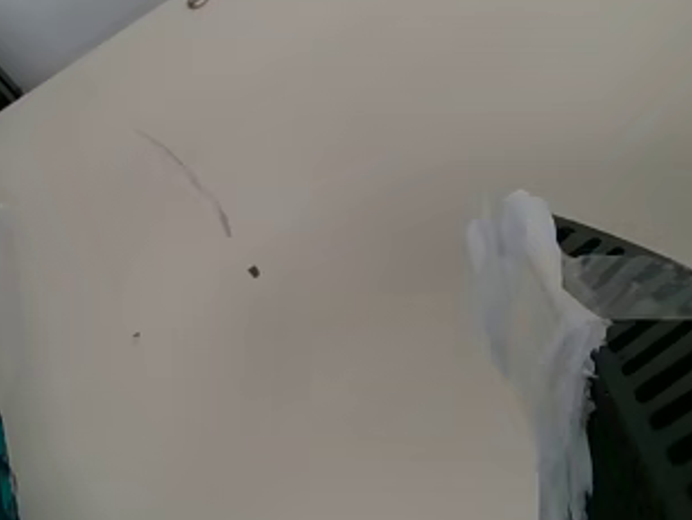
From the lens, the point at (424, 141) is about 382 millimeters away.
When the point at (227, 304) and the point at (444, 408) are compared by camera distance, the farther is the point at (227, 304).
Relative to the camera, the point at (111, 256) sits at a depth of 412 millimeters.
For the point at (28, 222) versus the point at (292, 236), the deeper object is the point at (28, 222).
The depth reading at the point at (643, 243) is 319 millimeters.
